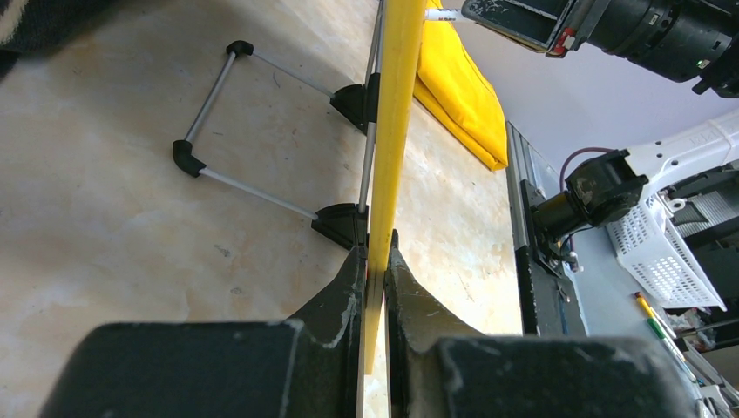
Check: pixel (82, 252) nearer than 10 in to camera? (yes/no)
yes
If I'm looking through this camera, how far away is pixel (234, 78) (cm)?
About 30.5 cm.
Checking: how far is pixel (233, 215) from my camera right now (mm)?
I'd estimate 239 mm.
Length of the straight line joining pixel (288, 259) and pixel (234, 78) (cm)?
Just about 16.0 cm.
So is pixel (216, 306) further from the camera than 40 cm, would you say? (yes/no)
no
